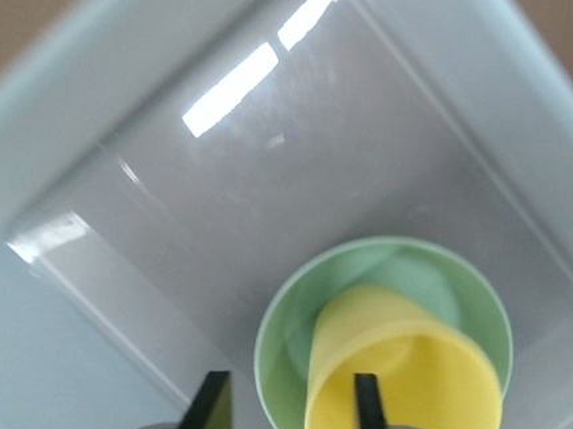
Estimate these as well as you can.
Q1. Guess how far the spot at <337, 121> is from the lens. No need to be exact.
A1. 26 cm.

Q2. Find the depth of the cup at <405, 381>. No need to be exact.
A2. 27 cm.

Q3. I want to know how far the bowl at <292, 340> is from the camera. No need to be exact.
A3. 28 cm.

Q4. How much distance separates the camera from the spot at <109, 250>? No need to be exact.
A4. 28 cm.

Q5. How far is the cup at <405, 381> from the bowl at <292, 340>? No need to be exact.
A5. 6 cm.

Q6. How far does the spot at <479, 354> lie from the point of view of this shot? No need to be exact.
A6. 19 cm.

